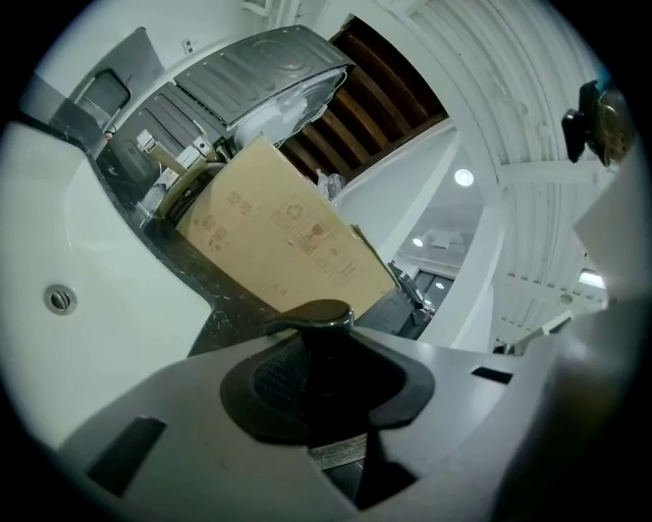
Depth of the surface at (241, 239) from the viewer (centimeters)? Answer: 29 centimeters
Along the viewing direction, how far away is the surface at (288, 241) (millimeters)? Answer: 316 millimeters
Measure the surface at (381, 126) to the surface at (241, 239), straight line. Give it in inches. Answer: 72 inches
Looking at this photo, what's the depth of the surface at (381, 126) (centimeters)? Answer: 128 centimeters
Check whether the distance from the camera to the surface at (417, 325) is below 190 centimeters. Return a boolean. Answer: True
